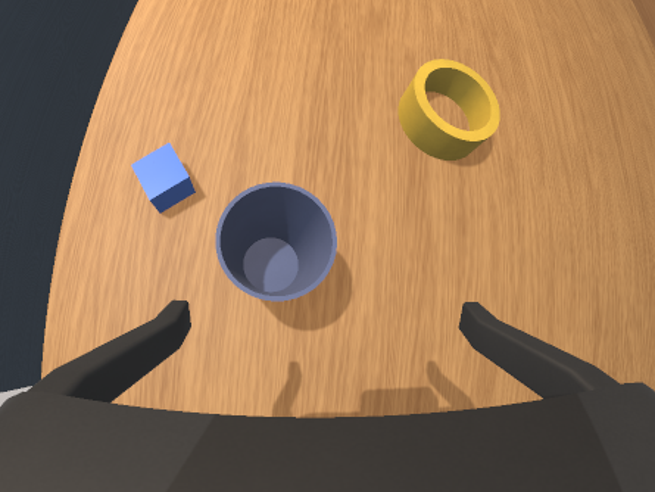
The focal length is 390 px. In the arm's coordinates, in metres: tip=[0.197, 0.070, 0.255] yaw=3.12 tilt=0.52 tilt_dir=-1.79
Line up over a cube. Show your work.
Cube: at (164, 178)
Going straight down, the gripper lands at: (287, 324)
Gap right in the image ≈ -0.107 m
Gap up in the image ≈ 0.114 m
Image right, in the arm's axes = (cos(yaw), sin(yaw)) = (cos(3.12), sin(3.12)) = (-1.000, 0.022)
Image up, in the arm's axes = (-sin(yaw), cos(yaw)) = (-0.022, -1.000)
Move = gap right · image right + gap up · image up = -0.107 · (-1.000, 0.022) + 0.114 · (-0.022, -1.000) = (0.104, -0.116) m
New position = tip + move = (0.197, 0.070) + (0.104, -0.116) = (0.301, -0.046) m
Distance to move = √(0.104² + (-0.116)²) = 0.156 m
Already lined up (within 0.02 m)? 0.156 ≥ 0.02, so no
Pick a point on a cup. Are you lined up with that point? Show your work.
Cup: at (275, 242)
Going straight down, the gripper lands at: (287, 324)
Gap right in the image ≈ -0.011 m
Gap up in the image ≈ 0.071 m
Image right, in the arm's axes = (cos(yaw), sin(yaw)) = (cos(3.12), sin(3.12)) = (-1.000, 0.022)
Image up, in the arm's axes = (-sin(yaw), cos(yaw)) = (-0.022, -1.000)
Move = gap right · image right + gap up · image up = -0.011 · (-1.000, 0.022) + 0.071 · (-0.022, -1.000) = (0.009, -0.071) m
New position = tip + move = (0.197, 0.070) + (0.009, -0.071) = (0.206, -0.001) m
Distance to move = √(0.009² + (-0.071)²) = 0.072 m
Lined up (within 0.02 m)? 0.072 ≥ 0.02, so no
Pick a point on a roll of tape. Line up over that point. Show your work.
Roll of tape: at (462, 95)
Going straight down, the gripper lands at: (287, 324)
Gap right in the image ≈ 0.187 m
Gap up in the image ≈ 0.245 m
Image right, in the arm's axes = (cos(yaw), sin(yaw)) = (cos(3.12), sin(3.12)) = (-1.000, 0.022)
Image up, in the arm's axes = (-sin(yaw), cos(yaw)) = (-0.022, -1.000)
Move = gap right · image right + gap up · image up = 0.187 · (-1.000, 0.022) + 0.245 · (-0.022, -1.000) = (-0.192, -0.241) m
New position = tip + move = (0.197, 0.070) + (-0.192, -0.241) = (0.005, -0.171) m
Distance to move = √((-0.192)² + (-0.241)²) = 0.308 m
Already lined up (within 0.02 m)? 0.308 ≥ 0.02, so no
